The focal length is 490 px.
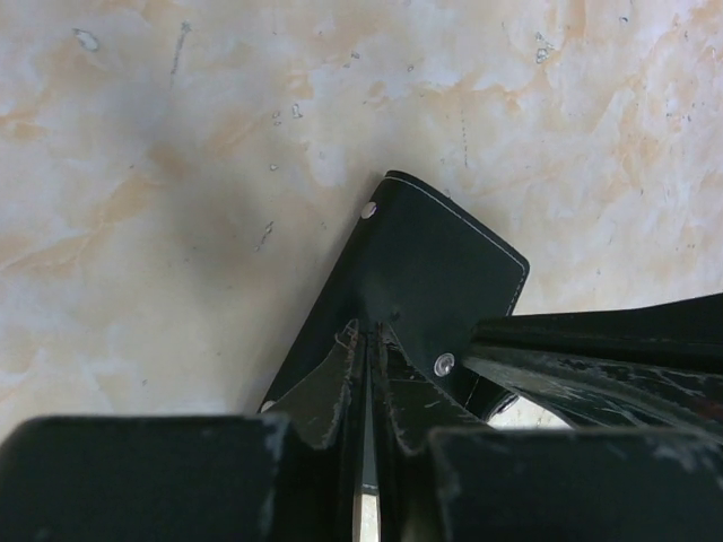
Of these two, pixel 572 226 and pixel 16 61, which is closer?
pixel 16 61

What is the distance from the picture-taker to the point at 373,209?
0.162m

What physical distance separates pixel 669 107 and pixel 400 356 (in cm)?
23.3

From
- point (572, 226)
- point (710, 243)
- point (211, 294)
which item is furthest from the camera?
point (710, 243)

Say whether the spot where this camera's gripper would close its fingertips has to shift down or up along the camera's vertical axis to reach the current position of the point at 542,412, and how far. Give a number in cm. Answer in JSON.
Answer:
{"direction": "down", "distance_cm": 5.1}

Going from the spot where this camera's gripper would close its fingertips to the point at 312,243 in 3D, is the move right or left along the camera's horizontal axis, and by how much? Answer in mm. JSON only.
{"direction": "left", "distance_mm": 19}

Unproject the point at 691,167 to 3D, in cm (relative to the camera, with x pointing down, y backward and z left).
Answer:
(-5.9, -27.3, -18.9)

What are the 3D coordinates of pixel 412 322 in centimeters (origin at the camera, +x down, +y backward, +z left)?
(1.8, -17.1, -1.8)

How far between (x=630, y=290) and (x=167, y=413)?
238mm

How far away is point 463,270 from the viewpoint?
17.8 centimetres

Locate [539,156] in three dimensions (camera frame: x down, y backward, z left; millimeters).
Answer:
(-50, -210, -77)

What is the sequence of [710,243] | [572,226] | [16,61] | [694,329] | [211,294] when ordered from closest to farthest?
[694,329] < [16,61] < [211,294] < [572,226] < [710,243]

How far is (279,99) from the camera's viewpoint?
0.150 m

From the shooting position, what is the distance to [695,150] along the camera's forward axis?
10.72 inches

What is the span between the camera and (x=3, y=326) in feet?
0.408

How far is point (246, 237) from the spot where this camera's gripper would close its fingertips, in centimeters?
4.8

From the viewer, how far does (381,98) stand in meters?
0.167

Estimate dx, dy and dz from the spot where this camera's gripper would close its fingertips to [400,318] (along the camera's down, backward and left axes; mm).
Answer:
(-3, -19, -11)

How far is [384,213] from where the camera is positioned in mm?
161

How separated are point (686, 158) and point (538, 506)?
0.996 ft

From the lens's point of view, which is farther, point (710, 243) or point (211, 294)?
point (710, 243)

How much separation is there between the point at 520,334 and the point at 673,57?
219mm

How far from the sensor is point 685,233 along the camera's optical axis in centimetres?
28.1

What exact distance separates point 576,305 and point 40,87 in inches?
9.06

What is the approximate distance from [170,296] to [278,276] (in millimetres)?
34

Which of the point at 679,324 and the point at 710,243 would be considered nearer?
the point at 679,324

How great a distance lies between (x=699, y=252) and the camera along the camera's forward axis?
29.3cm
